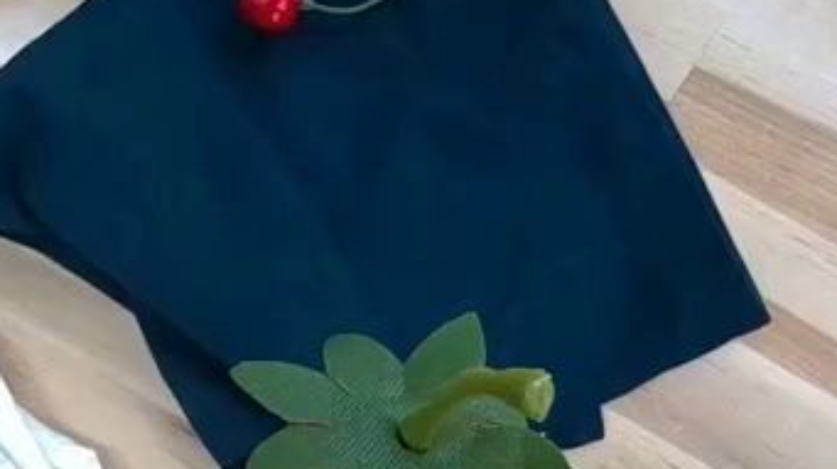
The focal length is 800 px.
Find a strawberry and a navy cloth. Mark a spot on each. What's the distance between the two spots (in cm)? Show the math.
Strawberry: at (403, 462), depth ≈ 9.3 cm
Navy cloth: at (393, 168), depth ≈ 27.6 cm
Offset across the image ≈ 7.7 cm
Depth offset = 27.6 - 9.3 = 18.3 cm
Total distance = √(offset across the image² + depth offset²) = √(7.7² + 18.3²) = 19.9 cm
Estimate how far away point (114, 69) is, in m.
0.272
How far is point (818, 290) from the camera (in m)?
0.271
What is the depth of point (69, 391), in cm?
32.8
